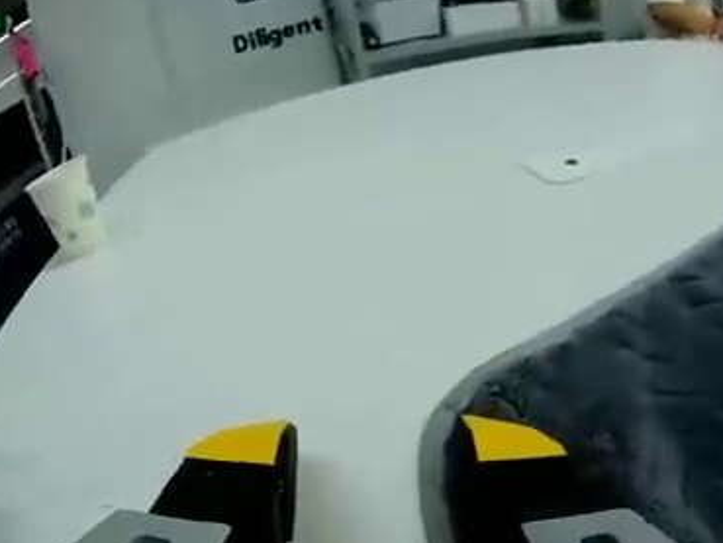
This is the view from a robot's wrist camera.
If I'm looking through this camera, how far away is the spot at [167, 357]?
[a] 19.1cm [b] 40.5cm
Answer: [a] 19.1cm
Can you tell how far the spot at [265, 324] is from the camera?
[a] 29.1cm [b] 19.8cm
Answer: [b] 19.8cm
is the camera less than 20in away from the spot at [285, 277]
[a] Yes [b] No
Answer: [a] Yes
